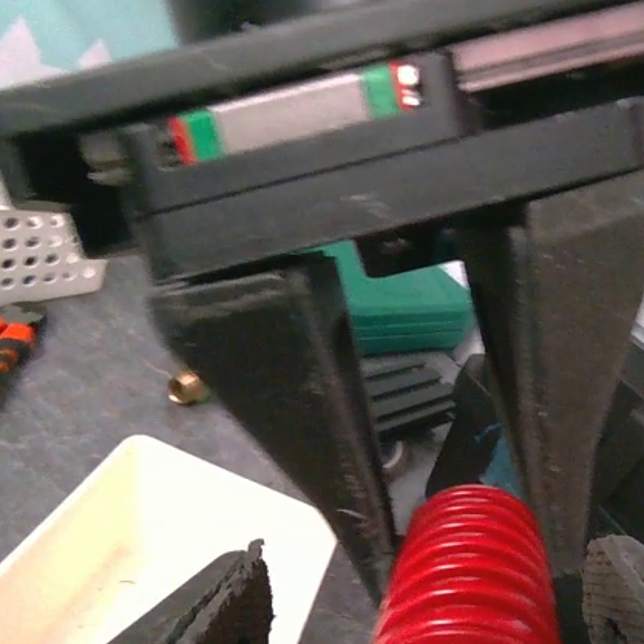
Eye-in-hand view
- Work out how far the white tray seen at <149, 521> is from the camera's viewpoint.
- 300 millimetres
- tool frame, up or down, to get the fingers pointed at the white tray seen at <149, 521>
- down
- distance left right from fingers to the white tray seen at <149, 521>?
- 134 millimetres to the left
